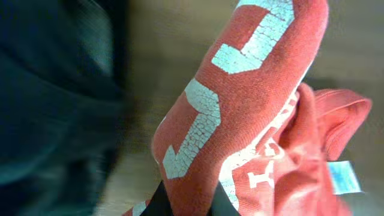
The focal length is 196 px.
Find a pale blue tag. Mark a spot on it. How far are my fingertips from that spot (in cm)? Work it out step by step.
Where the fingertips would meet: pixel (190, 177), depth ≈ 9.5 cm
Pale blue tag: pixel (345, 178), depth ≈ 23.3 cm
Ahead = object depth − fingertip depth = 23.3 − 9.5 = 13.8 cm
Right of the fingertips ≈ 18.5 cm
Down from the fingertips ≈ 5.0 cm
Total distance = √(ahead² + right² + down²) = √(13.8² + 18.5² + 5.0²) = 23.6 cm
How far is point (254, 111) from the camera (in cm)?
7.1
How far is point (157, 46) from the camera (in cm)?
20.9
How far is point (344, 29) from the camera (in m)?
0.242
